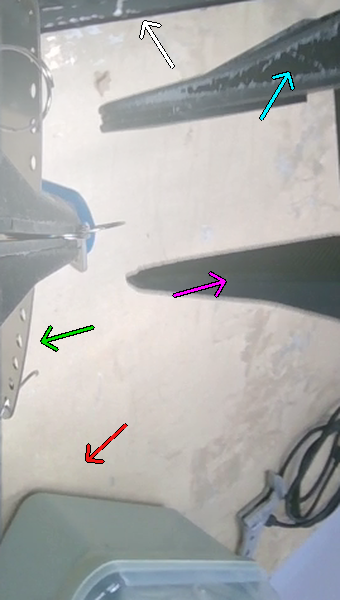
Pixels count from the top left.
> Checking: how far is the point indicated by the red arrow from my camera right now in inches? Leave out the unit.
18.6
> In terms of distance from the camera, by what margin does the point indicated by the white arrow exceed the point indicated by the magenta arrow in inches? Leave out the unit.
8.8
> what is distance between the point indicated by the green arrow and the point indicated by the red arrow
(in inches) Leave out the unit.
5.0
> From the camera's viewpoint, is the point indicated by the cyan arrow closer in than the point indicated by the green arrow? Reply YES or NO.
YES
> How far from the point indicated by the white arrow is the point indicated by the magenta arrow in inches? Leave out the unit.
11.6
